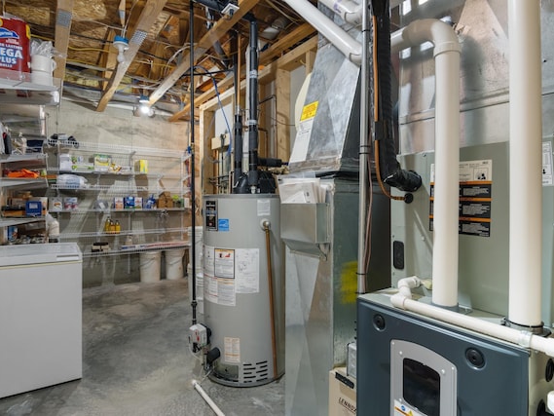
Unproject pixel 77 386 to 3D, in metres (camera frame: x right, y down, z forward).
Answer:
(-1.34, 1.19, 2.16)

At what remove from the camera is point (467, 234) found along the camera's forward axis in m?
0.92

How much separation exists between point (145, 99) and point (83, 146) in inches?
43.8

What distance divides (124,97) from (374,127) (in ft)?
15.3

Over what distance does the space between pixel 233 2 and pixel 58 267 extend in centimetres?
215

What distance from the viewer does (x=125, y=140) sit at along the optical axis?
4.87m

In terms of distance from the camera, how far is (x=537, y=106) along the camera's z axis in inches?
27.2

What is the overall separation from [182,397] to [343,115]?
194 cm

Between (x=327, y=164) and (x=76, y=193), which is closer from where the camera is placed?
(x=327, y=164)

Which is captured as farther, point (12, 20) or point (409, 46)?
point (12, 20)

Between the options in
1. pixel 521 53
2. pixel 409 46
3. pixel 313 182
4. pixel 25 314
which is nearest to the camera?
pixel 521 53

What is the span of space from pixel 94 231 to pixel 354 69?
4.47 metres

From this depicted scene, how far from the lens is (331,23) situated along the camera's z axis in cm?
148

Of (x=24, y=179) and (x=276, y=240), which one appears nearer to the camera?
(x=276, y=240)

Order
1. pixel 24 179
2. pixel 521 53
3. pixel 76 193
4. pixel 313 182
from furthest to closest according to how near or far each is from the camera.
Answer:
pixel 76 193 > pixel 24 179 > pixel 313 182 > pixel 521 53

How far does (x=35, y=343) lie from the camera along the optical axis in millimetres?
2114

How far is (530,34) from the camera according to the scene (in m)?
0.69

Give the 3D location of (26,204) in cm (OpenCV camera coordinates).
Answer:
(-246, -4, 318)

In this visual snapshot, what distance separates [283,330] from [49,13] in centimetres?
348

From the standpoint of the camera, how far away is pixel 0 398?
2020 mm

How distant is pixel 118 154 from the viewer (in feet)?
15.8

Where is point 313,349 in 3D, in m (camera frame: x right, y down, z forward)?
(0.17, 0.64, 1.46)

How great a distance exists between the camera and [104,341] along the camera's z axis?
2.83 meters
